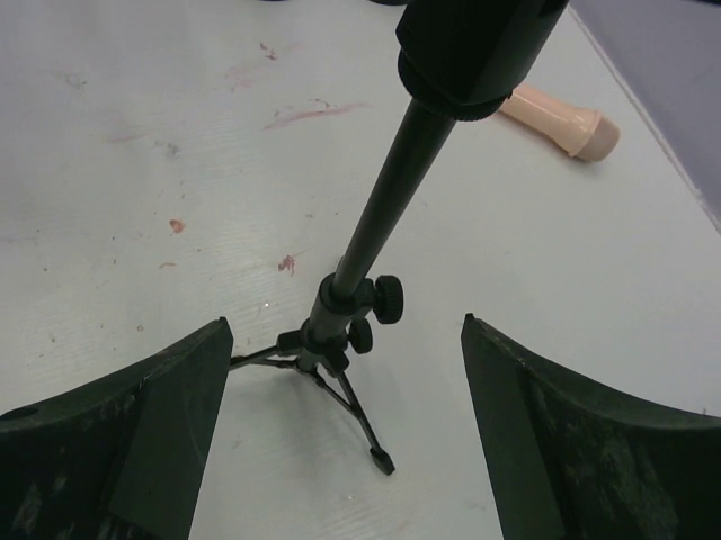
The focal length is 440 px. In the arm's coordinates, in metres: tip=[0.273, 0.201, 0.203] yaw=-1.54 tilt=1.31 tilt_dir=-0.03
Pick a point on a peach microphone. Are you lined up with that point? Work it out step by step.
Peach microphone: pixel (579, 129)
Spot straight below the gripper: (292, 408)
Gap right in the image ≈ 0.268 m
Gap up in the image ≈ 0.271 m
Image right, in the arm's axes = (cos(yaw), sin(yaw)) = (cos(-1.54), sin(-1.54)) = (0.031, -1.000)
Image up, in the arm's axes = (-sin(yaw), cos(yaw)) = (1.000, 0.031)
Move = gap right * image right + gap up * image up = 0.268 * (0.031, -1.000) + 0.271 * (1.000, 0.031) = (0.279, -0.260) m
Goal = tip + move = (0.273, 0.201) + (0.279, -0.260) = (0.552, -0.059) m
Length of the move = sqrt(0.279^2 + (-0.260)^2) = 0.381 m
Lined up (within 0.02 m)? 0.381 >= 0.02, so no
